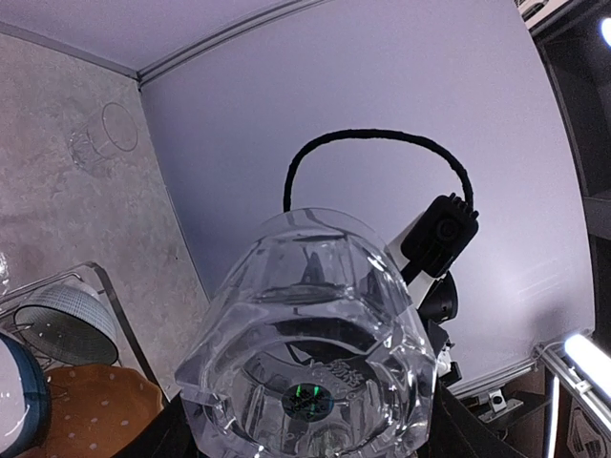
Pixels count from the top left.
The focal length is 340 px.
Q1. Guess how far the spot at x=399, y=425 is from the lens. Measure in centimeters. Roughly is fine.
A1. 7 centimeters.

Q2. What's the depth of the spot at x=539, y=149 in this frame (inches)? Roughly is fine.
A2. 25 inches.

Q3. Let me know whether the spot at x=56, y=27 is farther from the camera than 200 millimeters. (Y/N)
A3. Y.

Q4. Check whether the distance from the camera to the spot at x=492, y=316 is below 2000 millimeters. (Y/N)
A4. Y.

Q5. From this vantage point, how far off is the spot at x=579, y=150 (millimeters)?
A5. 2227 millimeters.

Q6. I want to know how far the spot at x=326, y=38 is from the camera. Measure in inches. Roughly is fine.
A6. 26 inches.

